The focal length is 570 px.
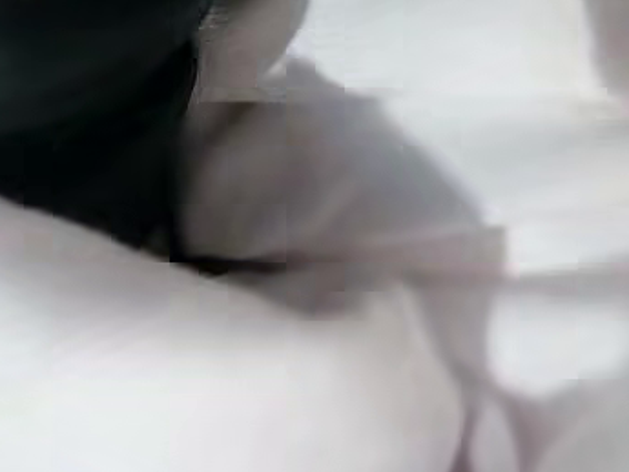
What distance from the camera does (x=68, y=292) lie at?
0.164 ft

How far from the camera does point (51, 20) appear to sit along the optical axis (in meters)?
0.052

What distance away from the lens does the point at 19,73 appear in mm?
47

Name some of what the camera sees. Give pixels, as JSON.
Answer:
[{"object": "white garment", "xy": [161, 434]}]

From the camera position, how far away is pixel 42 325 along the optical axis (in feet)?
0.159

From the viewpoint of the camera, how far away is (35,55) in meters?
0.049

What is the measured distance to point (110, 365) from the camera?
1.94 inches

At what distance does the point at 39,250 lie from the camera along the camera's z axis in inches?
1.99
